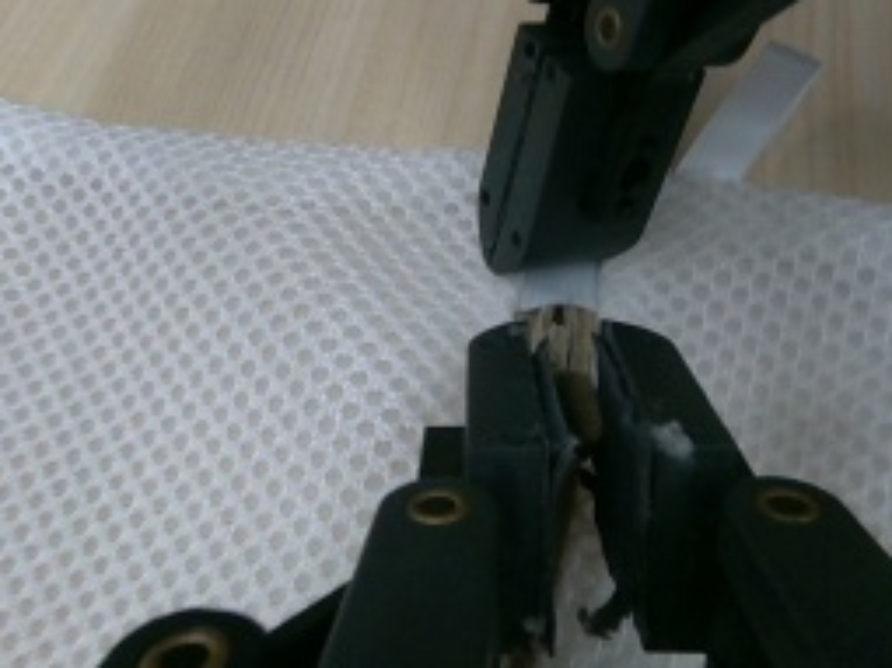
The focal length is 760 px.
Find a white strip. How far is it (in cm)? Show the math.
Pixel: (746, 120)
Endpoints: (728, 99), (772, 134)
Size in the image = √((772 − 728)² + (134 − 99)²) = 56 px
Actual size ≈ 1.0 cm
Depth = focal length × actual size ÷ size in the image = 760 × 1.0 ÷ 56 = 13.6 cm
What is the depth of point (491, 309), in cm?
13.0
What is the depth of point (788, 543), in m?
0.060
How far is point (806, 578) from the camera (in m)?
0.056
